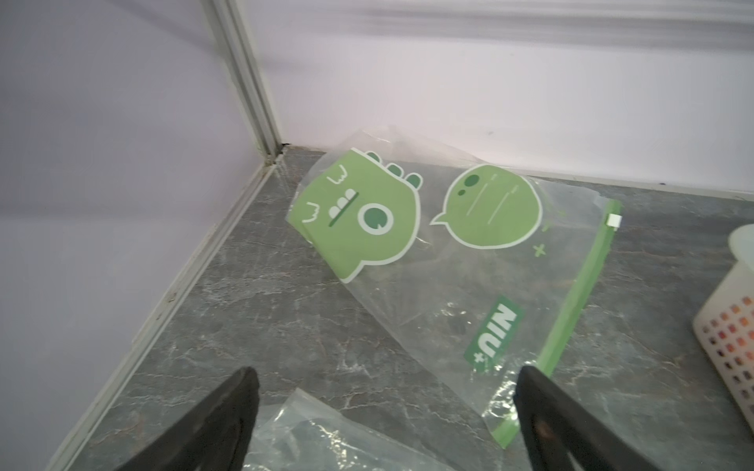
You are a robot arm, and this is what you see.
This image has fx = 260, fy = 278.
Left or right: which way must the jaws travel to line up with the green dino bag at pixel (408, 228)? Use a full sentence.
Answer: The lateral correction needed for the green dino bag is to the right.
Forward distance along the approach axis, fingertips to the green dino bag? (Unit: millimeters) Use a full sentence.
Answer: The axial distance from the jaws to the green dino bag is 221mm.
